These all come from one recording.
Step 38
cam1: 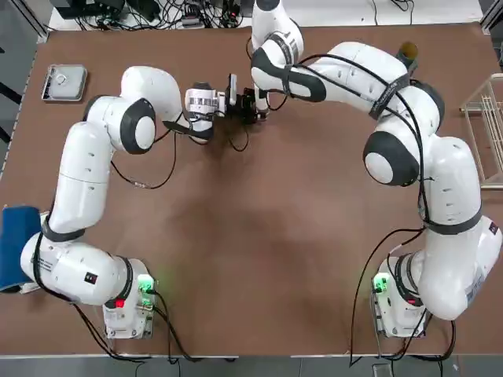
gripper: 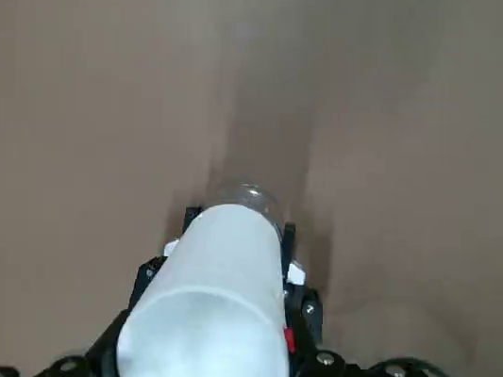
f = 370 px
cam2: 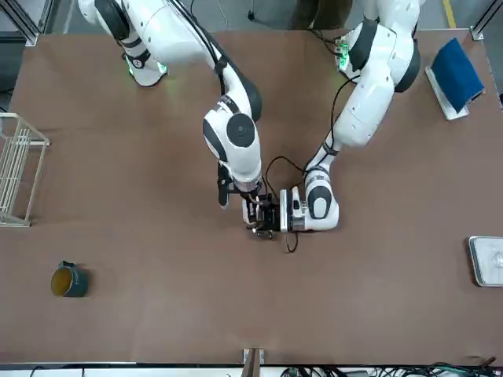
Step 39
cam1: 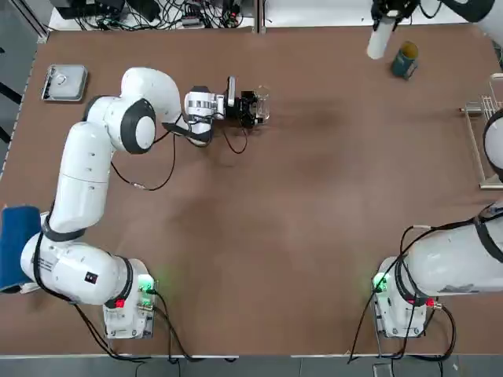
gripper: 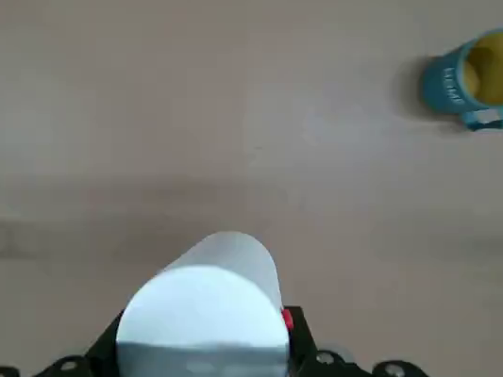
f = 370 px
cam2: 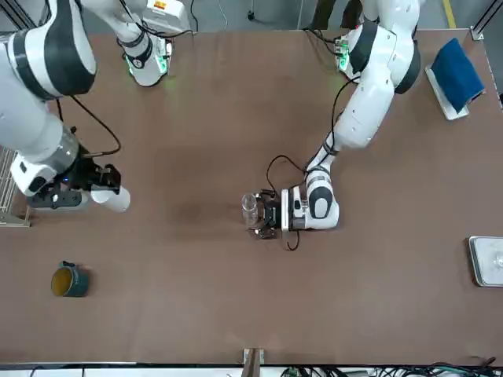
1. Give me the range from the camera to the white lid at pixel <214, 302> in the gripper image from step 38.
I'd say 4.5 inches.
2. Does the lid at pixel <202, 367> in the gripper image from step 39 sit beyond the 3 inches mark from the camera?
yes
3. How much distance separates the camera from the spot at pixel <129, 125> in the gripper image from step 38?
11.4 inches or so.
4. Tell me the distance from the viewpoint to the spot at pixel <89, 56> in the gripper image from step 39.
Approximately 18.8 inches.
